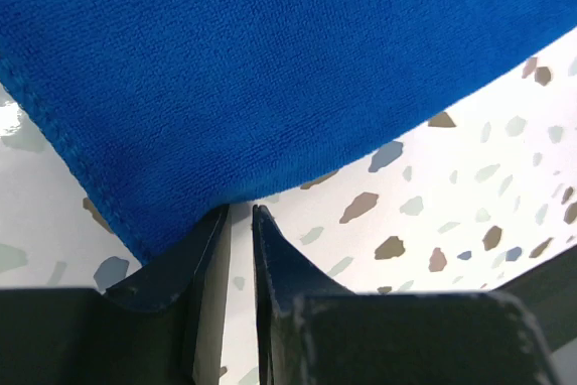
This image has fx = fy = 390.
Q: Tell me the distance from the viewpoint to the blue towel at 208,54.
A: 0.124 m
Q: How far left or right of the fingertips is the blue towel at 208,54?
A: left 0.008 m
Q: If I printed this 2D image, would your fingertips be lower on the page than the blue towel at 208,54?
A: yes
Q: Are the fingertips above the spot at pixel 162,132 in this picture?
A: no
